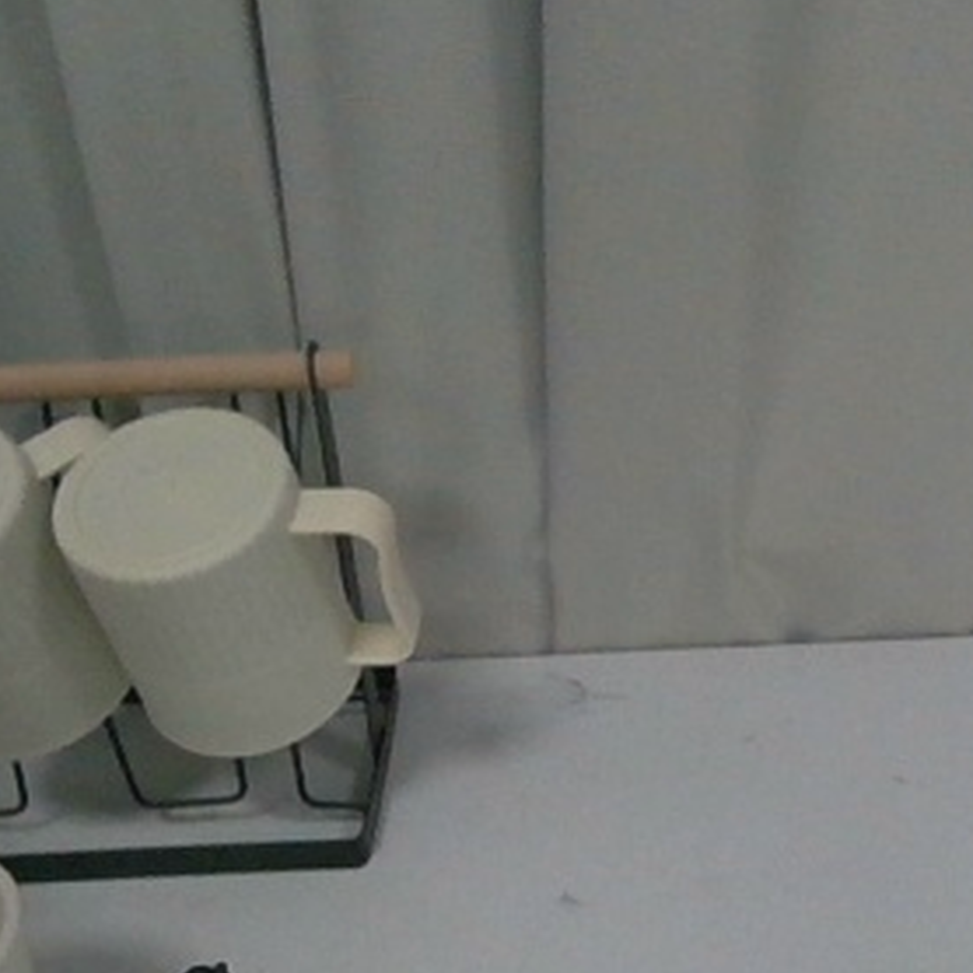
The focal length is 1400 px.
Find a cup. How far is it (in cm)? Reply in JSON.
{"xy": [201, 554], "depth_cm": 42.5}
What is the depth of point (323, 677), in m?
0.48
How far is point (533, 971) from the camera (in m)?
0.47
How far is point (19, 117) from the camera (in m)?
0.50
